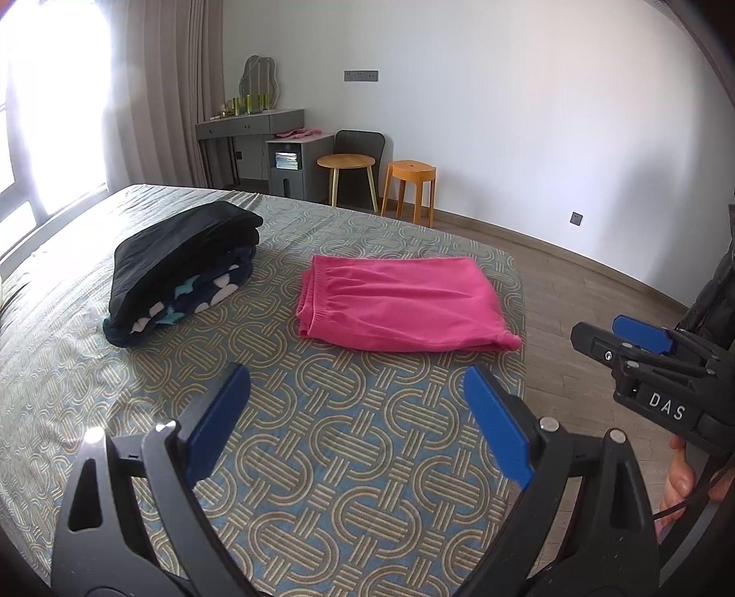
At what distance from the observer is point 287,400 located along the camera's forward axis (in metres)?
0.295

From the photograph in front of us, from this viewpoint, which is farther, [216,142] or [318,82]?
[216,142]

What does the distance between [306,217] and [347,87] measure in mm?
1670

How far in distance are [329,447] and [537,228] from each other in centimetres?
203.9

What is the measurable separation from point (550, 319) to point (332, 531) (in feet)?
4.801

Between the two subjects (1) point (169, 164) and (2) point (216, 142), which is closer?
(1) point (169, 164)

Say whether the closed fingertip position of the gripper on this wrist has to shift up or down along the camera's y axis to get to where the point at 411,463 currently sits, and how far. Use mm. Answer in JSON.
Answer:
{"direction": "down", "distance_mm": 134}

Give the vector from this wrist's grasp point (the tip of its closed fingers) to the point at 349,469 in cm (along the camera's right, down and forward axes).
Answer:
(-0.6, 13.7, 10.4)

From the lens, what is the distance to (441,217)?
6.481 ft

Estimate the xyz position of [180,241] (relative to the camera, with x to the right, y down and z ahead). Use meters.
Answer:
(-0.271, -0.077, 0.372)

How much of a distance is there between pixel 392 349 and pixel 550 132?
1880 mm

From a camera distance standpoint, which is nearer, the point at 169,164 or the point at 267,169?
the point at 169,164

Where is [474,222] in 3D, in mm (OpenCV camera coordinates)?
(861, -503, 1881)

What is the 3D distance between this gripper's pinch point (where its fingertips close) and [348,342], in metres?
0.209

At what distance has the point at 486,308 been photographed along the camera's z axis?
0.353 metres

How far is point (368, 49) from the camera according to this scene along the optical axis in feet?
4.674

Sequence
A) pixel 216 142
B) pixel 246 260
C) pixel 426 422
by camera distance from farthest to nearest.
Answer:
pixel 216 142
pixel 246 260
pixel 426 422

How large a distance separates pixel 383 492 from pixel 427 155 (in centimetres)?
198.1

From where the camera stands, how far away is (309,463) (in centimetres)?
23.9

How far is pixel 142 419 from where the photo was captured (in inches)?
9.90

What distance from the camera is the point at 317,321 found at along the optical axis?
334 mm

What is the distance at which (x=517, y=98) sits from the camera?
125.3cm

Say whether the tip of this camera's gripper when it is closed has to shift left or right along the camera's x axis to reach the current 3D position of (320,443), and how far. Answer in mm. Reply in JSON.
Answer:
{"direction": "left", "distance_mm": 36}

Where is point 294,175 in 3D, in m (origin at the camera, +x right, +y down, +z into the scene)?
(-0.435, -0.823, 1.844)

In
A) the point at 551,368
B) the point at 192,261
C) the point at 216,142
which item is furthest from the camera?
the point at 216,142

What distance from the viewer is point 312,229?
23.18 inches

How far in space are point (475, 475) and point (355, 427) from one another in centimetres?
13.8
